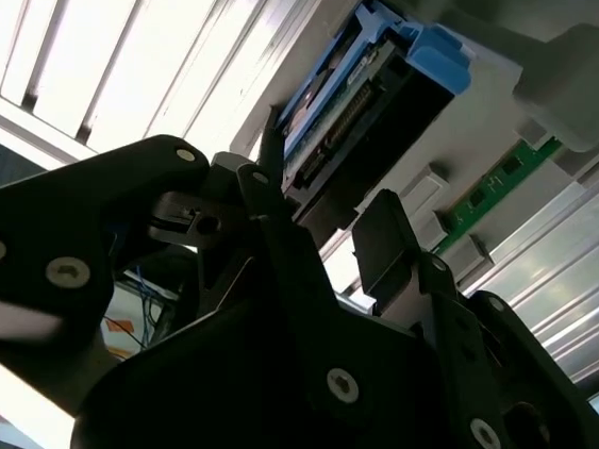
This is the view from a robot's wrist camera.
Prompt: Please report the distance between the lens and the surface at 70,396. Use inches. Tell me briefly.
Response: Looks like 2.4 in.

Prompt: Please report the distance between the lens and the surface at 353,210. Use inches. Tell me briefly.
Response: Looks like 5.3 in.

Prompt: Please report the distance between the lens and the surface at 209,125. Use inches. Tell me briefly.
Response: Looks like 11.2 in.

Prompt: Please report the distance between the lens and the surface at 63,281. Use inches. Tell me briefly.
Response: Looks like 2.5 in.

